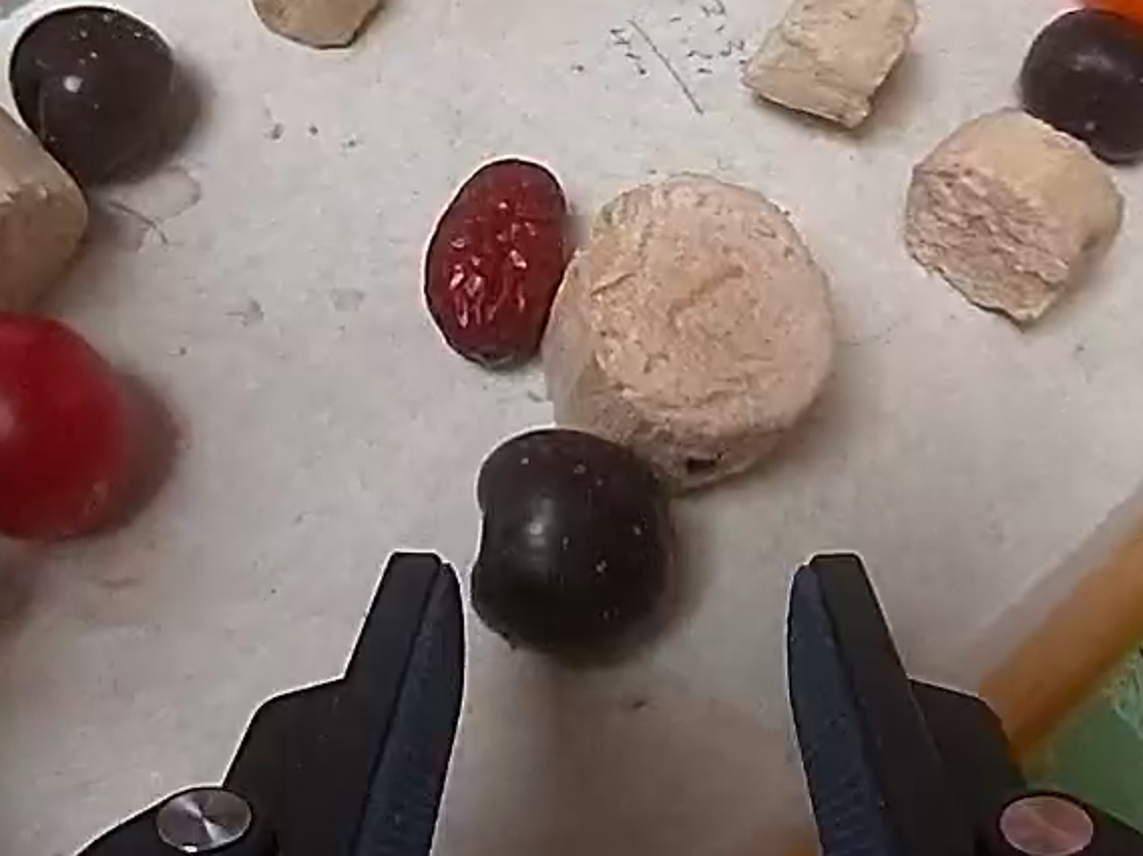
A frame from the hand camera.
In the camera's view, should the gripper head right or left to get from the red tomato at (17, 412) to the dark round fruit at (575, 521)? right
To slide the red tomato at (17, 412) toward the dark round fruit at (575, 521), which way should I push it, right or left, from the camera's view? right
